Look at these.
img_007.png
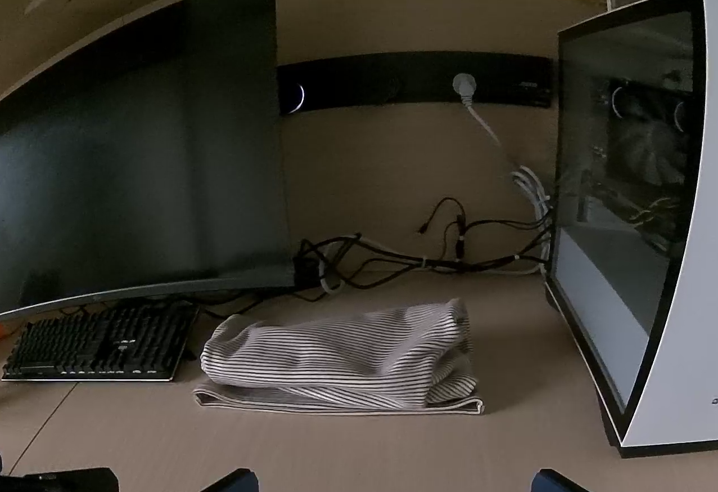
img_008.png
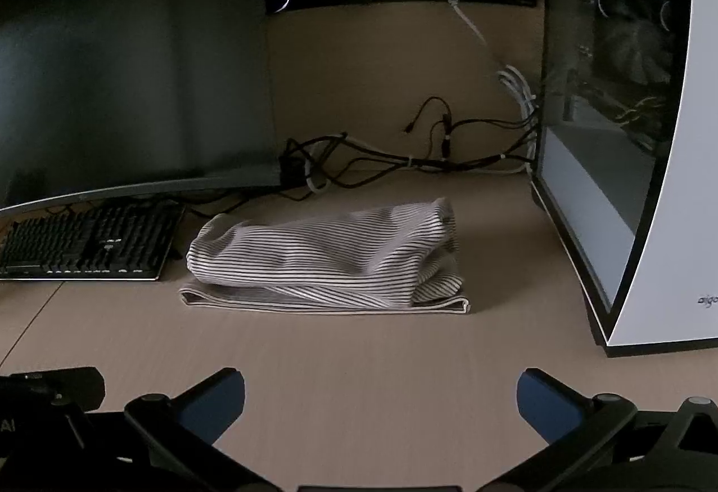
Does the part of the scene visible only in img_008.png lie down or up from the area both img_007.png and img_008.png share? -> down
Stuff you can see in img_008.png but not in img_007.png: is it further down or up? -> down
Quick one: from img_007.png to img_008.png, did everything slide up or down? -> up
